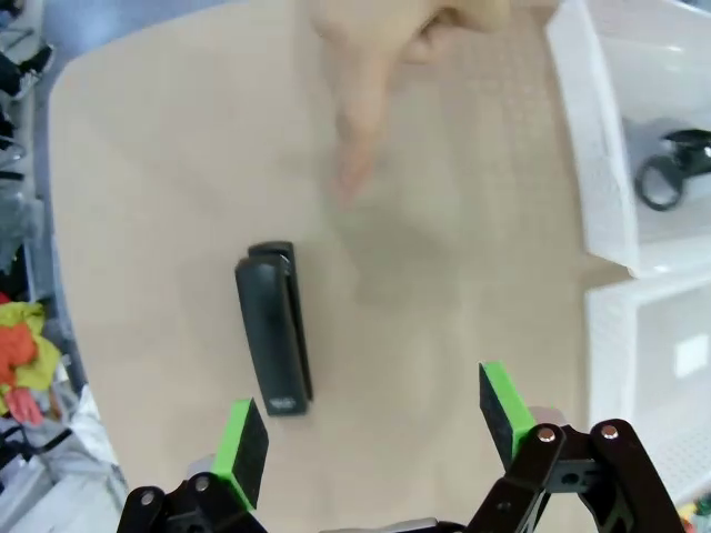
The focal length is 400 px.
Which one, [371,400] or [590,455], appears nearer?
[590,455]

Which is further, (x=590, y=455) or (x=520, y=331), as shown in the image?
(x=520, y=331)

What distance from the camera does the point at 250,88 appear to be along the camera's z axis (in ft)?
0.89

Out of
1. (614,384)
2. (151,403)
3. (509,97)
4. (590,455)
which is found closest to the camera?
(590,455)

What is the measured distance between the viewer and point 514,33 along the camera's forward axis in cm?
26.9

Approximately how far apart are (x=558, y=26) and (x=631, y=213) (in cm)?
15.6

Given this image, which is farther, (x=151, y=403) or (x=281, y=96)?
(x=151, y=403)

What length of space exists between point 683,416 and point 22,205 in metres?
1.71

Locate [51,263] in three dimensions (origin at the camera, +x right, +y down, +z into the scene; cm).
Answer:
(-109.3, -3.3, 115.0)

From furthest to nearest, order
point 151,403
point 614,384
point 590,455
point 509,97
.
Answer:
point 151,403, point 509,97, point 614,384, point 590,455

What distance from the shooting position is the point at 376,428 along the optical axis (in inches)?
11.94

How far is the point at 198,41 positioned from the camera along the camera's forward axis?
26.4 centimetres

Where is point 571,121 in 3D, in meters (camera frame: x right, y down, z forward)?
(0.169, -0.120, 0.273)

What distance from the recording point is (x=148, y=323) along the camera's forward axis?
0.29 meters

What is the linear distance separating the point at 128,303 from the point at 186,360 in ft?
0.22

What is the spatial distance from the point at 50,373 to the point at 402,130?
1393 mm

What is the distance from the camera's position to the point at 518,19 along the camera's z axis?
26.8 centimetres

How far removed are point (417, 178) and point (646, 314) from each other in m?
0.24

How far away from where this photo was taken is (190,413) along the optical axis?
30.0 centimetres

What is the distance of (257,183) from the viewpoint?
28.0 cm

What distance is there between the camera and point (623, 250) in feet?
0.74

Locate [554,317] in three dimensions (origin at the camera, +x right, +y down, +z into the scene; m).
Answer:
(0.158, 0.035, 0.296)

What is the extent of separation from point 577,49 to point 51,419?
1.68 metres
